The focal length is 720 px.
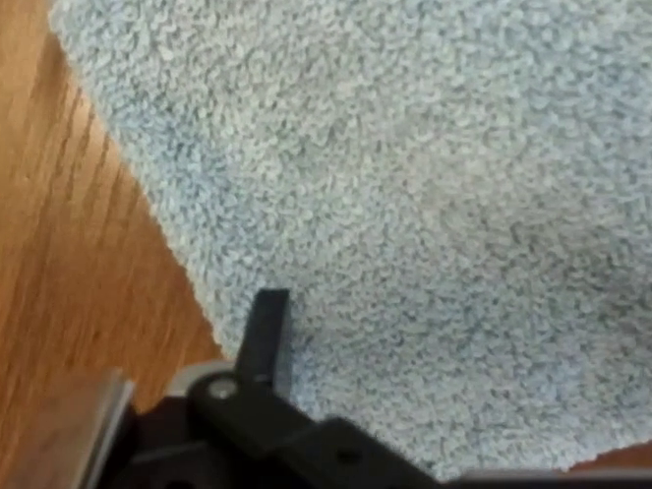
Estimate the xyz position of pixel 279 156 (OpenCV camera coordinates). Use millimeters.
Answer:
(-11, -21, 175)

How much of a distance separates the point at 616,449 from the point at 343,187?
98 mm

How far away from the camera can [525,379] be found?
183 mm

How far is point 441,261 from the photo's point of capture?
175 millimetres

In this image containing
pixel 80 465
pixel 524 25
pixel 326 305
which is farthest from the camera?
pixel 326 305

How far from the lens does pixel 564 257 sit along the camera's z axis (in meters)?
0.169

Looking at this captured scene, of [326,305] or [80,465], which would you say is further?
[326,305]

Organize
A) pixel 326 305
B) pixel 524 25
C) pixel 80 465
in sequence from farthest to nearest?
pixel 326 305 → pixel 524 25 → pixel 80 465

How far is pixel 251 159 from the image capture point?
0.176 metres

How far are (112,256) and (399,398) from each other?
85 millimetres

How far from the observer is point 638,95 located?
153 millimetres

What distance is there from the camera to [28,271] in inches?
7.92

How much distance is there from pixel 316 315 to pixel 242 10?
0.076 metres

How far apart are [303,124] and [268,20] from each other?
0.025 meters

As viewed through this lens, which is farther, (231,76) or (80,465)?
(231,76)

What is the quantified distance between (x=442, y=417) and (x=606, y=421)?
0.042m

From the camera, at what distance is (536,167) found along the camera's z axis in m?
0.163

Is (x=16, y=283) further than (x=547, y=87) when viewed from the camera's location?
Yes

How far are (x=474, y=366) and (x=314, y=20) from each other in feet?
0.310

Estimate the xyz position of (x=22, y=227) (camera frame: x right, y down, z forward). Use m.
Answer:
(-0.080, -0.005, 0.197)

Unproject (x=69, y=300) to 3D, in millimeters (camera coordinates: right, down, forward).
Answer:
(-70, 15, 202)

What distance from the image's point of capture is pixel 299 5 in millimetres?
160

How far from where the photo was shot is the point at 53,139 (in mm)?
187
